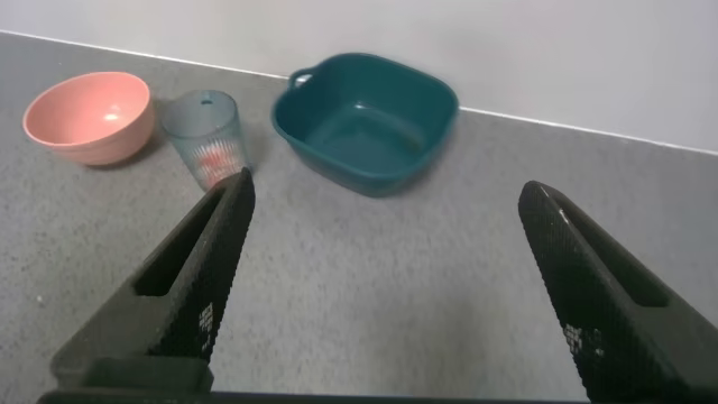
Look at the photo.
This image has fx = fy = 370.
In this picture, how far from the camera is point x=686, y=39? Use m. A rough figure will do. Tell me briefly.
Answer: I'd say 0.45 m.
Point to any cup, then give the depth in m.
Answer: x=204, y=137, 0.39 m
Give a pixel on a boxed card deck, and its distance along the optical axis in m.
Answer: I don't see any boxed card deck in this image.
What's the depth to the tub at x=365, y=121? Use m. A rough figure will do. Tell me briefly.
Answer: It's roughly 0.56 m from the lens.
